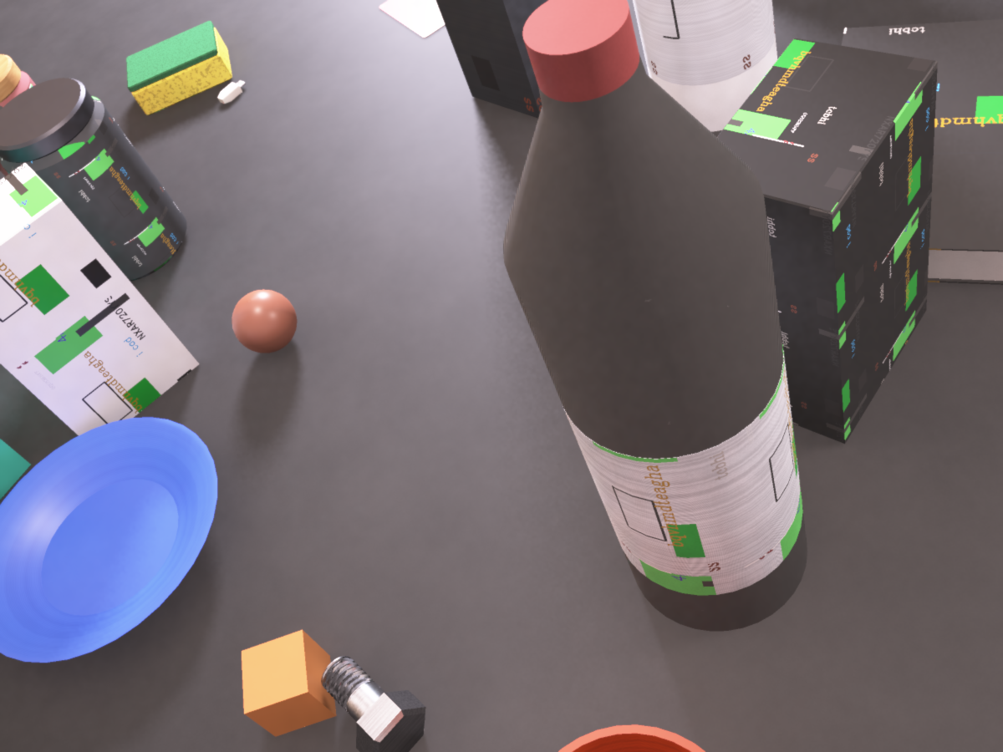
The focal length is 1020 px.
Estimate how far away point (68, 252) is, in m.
0.609
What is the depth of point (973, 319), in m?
0.551
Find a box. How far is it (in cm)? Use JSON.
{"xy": [76, 315], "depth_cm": 63.2}
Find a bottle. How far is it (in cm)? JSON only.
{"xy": [658, 322], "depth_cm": 31.2}
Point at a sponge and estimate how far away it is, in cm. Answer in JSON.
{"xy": [178, 68], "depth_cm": 91.2}
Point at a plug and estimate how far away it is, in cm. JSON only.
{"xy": [231, 92], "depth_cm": 90.7}
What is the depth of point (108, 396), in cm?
67.5
